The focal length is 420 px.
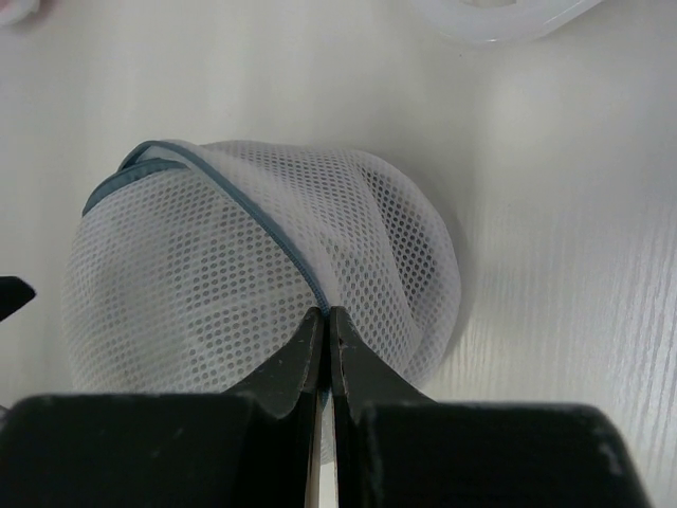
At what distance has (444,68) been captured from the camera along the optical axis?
0.25 m

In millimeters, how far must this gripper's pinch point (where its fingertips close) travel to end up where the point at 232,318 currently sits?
57

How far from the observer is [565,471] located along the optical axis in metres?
0.03

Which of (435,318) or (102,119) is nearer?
(435,318)

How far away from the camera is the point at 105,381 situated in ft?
0.64

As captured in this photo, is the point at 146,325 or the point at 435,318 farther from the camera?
the point at 435,318

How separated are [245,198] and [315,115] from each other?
6.41 inches

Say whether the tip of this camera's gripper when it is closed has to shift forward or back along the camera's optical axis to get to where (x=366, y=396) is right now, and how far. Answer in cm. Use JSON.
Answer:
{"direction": "back", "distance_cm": 7.5}

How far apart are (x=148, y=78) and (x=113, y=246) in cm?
23.8

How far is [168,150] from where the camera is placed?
178 millimetres

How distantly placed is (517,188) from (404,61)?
107 millimetres

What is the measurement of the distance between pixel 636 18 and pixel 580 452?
0.26 meters

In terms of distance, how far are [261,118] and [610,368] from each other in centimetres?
27.8

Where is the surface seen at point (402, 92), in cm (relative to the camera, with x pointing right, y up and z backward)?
(4.1, 10.5, -26.3)

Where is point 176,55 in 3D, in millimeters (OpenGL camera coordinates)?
(-140, 174, -353)

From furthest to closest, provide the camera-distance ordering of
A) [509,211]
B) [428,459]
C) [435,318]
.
[509,211], [435,318], [428,459]

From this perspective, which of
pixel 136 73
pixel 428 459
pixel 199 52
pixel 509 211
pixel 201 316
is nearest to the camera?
pixel 428 459

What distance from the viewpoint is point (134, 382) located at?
19.1 centimetres

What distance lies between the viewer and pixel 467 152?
0.25 metres

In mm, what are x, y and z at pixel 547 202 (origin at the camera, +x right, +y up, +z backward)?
(115, 30, -227)

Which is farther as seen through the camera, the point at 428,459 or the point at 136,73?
the point at 136,73

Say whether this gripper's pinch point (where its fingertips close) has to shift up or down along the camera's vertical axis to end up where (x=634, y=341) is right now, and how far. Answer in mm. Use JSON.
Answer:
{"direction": "down", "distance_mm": 23}

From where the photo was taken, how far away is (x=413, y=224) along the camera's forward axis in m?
0.21

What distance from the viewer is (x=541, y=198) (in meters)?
0.23

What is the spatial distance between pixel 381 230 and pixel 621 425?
6.60 inches

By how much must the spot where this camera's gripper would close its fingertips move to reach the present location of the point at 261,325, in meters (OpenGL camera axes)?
(-0.030, -0.010, -0.035)

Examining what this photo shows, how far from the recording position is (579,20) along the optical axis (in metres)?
0.22
